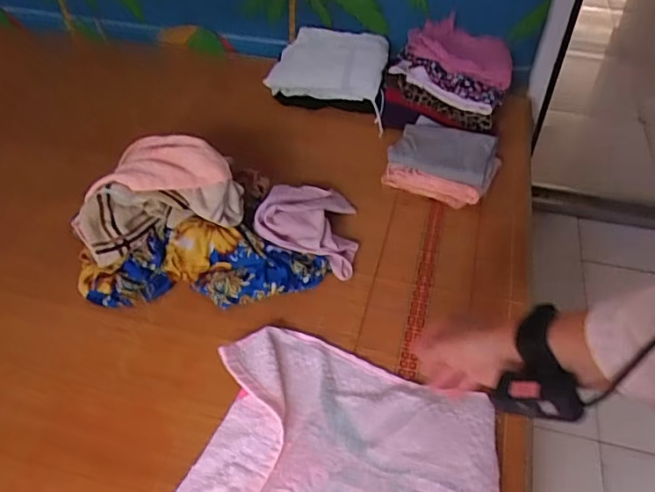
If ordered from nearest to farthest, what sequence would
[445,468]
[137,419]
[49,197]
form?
[445,468] → [137,419] → [49,197]

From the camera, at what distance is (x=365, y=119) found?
1.23 metres

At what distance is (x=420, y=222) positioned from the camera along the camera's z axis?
1023 mm

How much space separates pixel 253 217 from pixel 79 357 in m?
0.34

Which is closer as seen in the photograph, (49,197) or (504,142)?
(49,197)

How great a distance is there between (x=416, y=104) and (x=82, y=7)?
90.2 centimetres

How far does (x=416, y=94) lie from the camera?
1152mm

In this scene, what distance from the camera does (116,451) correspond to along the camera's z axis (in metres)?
0.71

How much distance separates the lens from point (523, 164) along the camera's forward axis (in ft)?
3.86

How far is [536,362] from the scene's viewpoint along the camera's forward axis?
481 millimetres

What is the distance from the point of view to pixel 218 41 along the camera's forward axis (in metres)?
1.37

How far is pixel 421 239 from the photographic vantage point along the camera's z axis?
3.229ft

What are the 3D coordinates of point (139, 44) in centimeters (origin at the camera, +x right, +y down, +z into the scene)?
(-48.4, -51.8, 143.5)

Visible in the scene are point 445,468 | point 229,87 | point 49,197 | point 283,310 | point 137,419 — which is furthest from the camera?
point 229,87

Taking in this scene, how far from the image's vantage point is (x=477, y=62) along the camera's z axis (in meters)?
1.12

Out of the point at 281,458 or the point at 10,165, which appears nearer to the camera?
the point at 281,458

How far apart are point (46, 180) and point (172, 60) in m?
0.49

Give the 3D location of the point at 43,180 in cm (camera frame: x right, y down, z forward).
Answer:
(-53.1, -12.2, 104.4)

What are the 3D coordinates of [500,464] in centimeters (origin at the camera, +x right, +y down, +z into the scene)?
(21.0, 26.5, 67.9)

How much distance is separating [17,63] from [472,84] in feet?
3.87

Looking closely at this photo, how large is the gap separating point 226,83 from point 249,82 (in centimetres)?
5.9

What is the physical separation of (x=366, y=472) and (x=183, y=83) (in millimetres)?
1028

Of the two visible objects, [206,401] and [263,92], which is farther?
[263,92]
